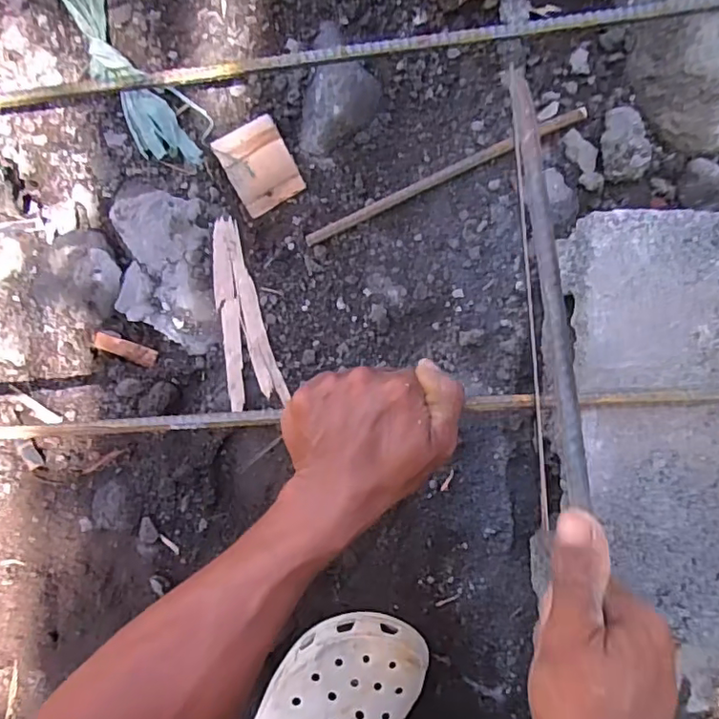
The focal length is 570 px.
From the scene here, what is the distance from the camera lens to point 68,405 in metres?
0.49

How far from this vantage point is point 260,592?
0.31 metres

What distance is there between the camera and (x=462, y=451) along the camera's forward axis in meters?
0.49

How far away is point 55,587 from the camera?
1.574ft

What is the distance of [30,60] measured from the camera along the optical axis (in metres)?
0.50

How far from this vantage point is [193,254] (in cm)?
50.0

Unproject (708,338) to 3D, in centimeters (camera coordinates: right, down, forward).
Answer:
(21.6, -1.2, 37.5)

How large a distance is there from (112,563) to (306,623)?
0.589 feet

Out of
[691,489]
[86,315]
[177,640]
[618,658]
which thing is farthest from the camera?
[86,315]

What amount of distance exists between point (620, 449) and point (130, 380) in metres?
0.39

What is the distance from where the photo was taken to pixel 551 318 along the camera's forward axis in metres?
0.32

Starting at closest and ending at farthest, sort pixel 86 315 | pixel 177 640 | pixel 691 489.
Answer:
pixel 177 640 < pixel 691 489 < pixel 86 315

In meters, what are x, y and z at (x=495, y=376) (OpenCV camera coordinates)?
(0.112, 0.016, 0.492)

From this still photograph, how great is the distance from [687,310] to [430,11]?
1.083 feet

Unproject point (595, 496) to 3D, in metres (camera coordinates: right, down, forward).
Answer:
(0.152, 0.091, 0.380)

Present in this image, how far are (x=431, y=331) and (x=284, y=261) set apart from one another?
0.14 m

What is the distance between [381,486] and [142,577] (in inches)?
10.49

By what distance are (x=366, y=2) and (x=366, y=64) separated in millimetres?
57

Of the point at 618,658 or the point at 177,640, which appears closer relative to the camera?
the point at 618,658

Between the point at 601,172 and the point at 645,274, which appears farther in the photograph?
the point at 601,172

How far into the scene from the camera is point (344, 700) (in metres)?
0.45

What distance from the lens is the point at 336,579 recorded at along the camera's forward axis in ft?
1.63

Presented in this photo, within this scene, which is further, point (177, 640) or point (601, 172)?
point (601, 172)
